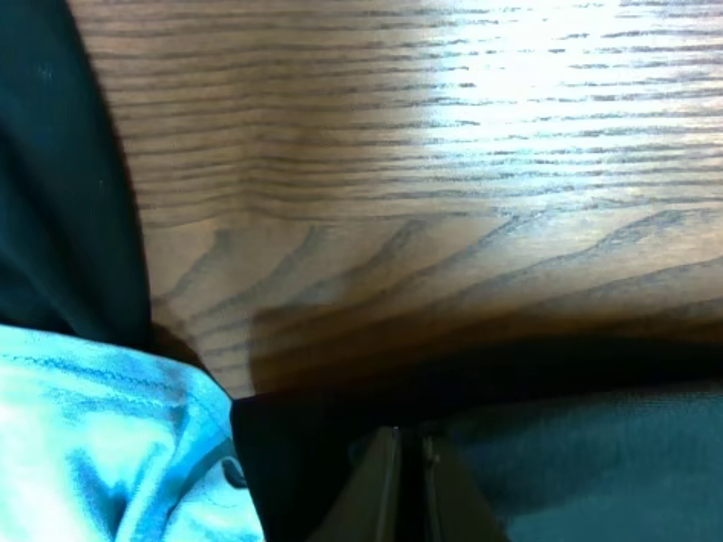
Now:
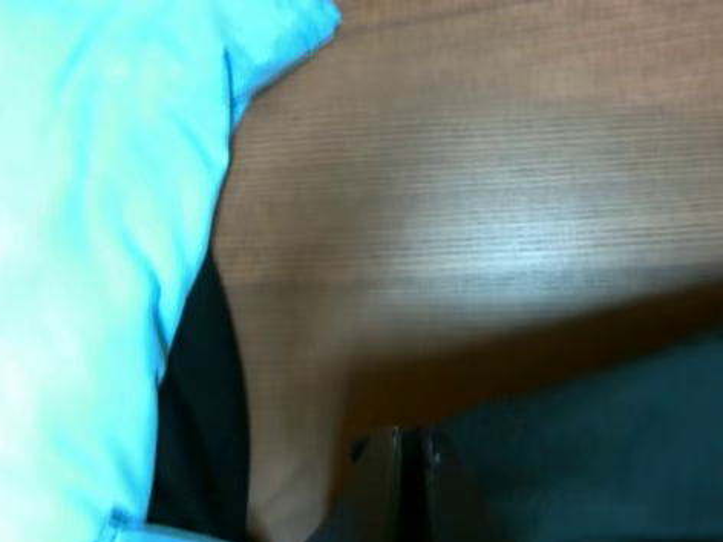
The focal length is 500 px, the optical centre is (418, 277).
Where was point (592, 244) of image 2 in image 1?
out of view
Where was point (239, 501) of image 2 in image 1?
[133, 288]
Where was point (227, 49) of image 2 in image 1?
out of view
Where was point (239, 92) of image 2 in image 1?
out of view
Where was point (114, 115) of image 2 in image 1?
out of view
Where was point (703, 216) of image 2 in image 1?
out of view
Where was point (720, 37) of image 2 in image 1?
out of view
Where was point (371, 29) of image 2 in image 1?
out of view
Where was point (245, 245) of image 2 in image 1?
out of view
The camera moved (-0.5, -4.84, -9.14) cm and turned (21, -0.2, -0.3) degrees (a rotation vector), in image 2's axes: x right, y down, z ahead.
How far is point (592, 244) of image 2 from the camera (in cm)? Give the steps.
In image 1: out of view, so can't triangulate
Estimated depth: about 25.0 cm
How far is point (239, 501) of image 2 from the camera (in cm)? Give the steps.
In image 1: (133, 288)
Lens distortion: small
Corrected for the turn = (133, 288) rotated by (-21, 0.2, 0.3) degrees = (112, 480)
Disparity in x = 112 - 239 = -127 px
Pixels from centre = 112 - 418 = -306 px
Depth = (focal length * move right - pixels from centre * move ahead) / disparity = (500 * (-0.5) - (-306) * (-9.14)) / (-127) = (-250 - 2796.84) / (-127) = -3046.84 / (-127) = 24.0 cm
